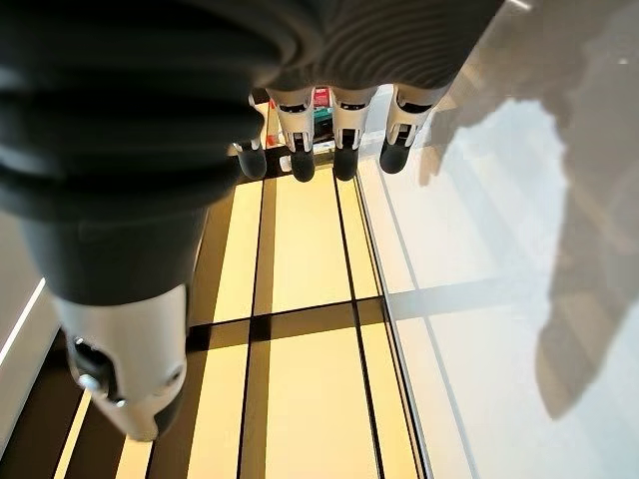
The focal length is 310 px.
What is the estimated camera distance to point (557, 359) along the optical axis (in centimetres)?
15.2

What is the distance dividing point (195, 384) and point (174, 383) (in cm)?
75.7

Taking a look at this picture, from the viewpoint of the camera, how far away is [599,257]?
0.399 ft

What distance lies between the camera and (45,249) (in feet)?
0.191

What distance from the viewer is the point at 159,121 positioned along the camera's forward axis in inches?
2.08

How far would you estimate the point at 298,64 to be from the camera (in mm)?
71

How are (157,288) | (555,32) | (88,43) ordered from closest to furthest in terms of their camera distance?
(88,43)
(157,288)
(555,32)

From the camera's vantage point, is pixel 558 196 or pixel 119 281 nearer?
pixel 119 281

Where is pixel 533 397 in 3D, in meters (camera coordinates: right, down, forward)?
(0.125, 0.078, 0.173)

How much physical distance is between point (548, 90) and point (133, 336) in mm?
187

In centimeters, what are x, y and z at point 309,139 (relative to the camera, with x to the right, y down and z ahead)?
(0.2, -6.0, 16.3)

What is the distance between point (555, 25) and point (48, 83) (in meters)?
0.180

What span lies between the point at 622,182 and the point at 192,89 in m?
0.141

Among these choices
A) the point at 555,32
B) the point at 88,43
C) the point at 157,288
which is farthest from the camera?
the point at 555,32

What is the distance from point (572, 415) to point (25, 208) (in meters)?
0.209

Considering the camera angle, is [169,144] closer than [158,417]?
Yes

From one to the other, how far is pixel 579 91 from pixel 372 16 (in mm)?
111

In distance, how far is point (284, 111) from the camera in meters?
0.141

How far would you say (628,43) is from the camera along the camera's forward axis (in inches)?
3.93

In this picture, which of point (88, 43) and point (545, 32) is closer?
point (88, 43)

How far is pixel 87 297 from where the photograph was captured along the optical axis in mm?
64

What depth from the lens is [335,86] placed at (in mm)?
92

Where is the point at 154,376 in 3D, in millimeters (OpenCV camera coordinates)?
(-37, 30, 78)
